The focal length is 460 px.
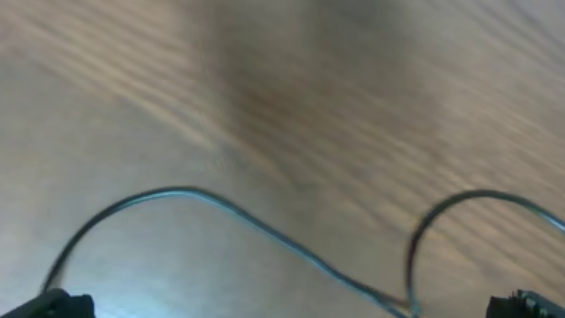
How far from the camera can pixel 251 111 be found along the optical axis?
1.136 ft

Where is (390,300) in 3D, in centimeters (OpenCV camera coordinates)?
(8.0, 10.4, 34.0)

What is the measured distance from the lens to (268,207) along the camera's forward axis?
0.337 m

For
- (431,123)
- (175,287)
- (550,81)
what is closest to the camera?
(175,287)

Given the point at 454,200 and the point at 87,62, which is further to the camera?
the point at 454,200

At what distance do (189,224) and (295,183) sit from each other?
0.081 m

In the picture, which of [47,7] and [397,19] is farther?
[397,19]

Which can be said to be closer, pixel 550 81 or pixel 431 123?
pixel 431 123

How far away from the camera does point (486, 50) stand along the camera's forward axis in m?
0.387

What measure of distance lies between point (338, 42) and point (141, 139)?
0.552ft

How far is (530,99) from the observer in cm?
38.6

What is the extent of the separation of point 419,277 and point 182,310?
0.174m

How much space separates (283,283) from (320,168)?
0.087 m

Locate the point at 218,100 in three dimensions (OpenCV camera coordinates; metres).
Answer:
(-0.047, -0.043, 0.344)

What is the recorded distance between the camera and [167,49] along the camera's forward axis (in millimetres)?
344

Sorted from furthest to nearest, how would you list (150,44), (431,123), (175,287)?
1. (431,123)
2. (150,44)
3. (175,287)

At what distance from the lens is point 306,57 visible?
0.361 metres

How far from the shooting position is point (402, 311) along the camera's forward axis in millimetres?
340

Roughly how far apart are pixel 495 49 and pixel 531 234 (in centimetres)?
15.7

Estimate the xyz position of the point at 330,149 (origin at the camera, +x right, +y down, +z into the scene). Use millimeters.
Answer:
(37, -8, 351)

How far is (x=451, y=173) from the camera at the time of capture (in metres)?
0.364

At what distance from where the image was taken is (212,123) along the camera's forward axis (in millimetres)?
341

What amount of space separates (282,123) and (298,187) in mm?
49
